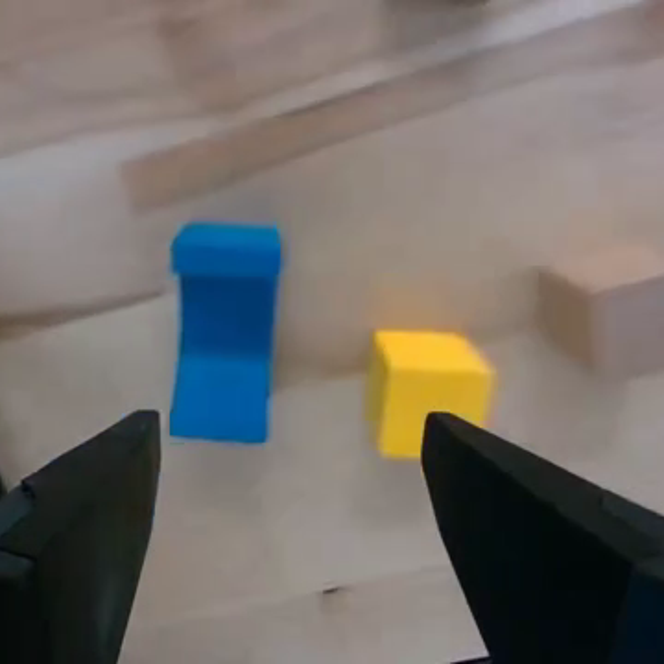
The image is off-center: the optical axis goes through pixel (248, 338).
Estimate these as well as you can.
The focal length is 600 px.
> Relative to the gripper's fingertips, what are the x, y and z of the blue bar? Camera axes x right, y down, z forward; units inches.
(-0.7, -0.8, 2.7)
